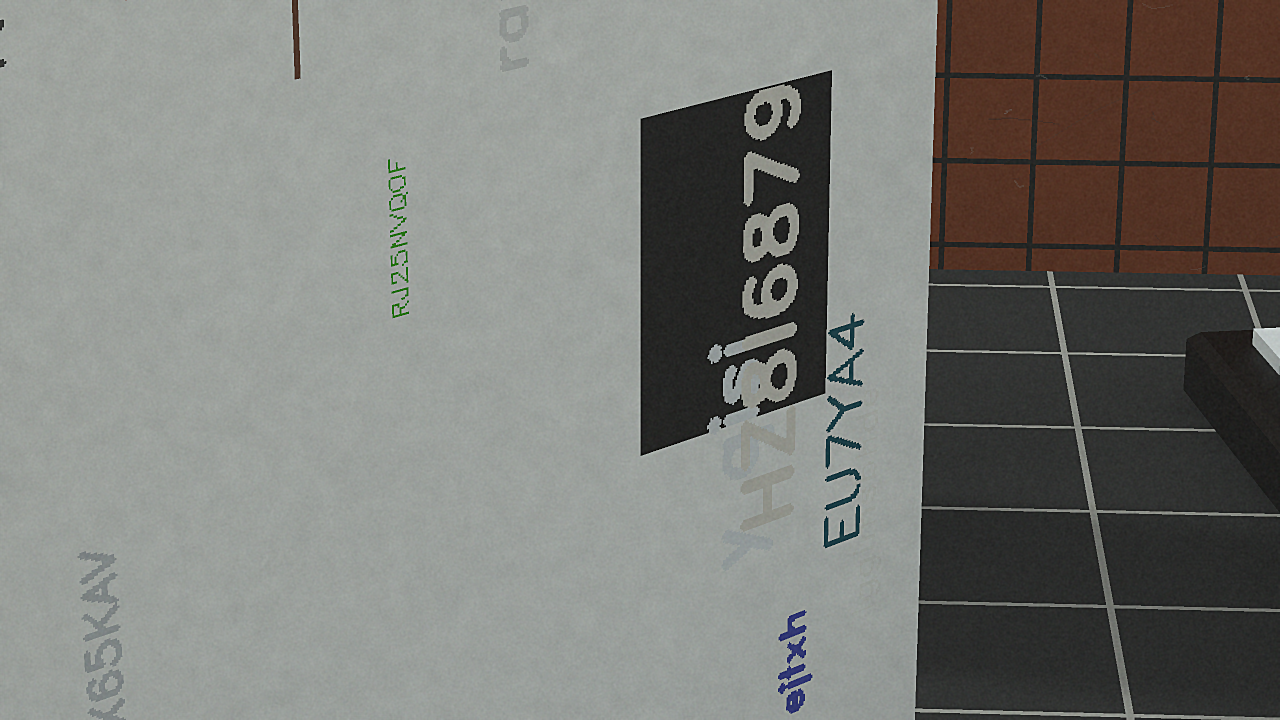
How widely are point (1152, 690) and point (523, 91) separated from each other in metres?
0.23

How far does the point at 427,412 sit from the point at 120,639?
3.7 cm

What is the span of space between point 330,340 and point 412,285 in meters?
0.01

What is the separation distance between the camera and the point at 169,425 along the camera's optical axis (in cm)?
29.4

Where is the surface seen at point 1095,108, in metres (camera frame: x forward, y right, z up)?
(0.949, 0.129, 0.071)

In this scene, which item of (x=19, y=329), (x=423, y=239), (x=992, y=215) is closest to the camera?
(x=19, y=329)

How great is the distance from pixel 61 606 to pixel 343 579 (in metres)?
0.03

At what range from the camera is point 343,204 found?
0.30 meters

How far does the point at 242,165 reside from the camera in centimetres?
29.2

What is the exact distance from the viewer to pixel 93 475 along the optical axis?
0.951 feet

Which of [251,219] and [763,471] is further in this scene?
[763,471]

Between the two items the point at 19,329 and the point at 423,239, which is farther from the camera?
the point at 423,239

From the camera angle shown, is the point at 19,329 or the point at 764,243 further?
the point at 764,243

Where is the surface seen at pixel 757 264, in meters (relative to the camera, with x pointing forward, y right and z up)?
(0.340, 0.012, 0.010)

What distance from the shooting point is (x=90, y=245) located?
283 millimetres

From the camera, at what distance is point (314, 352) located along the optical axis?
0.30 m

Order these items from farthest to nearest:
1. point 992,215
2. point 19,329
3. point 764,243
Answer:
point 992,215, point 764,243, point 19,329

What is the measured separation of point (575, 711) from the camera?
339 millimetres

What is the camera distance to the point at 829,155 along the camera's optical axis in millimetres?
343

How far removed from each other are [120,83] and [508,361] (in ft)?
0.18

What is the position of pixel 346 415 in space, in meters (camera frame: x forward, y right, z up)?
(0.308, -0.027, -0.005)

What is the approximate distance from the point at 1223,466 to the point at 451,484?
298 mm

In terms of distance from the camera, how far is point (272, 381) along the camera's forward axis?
0.986 feet
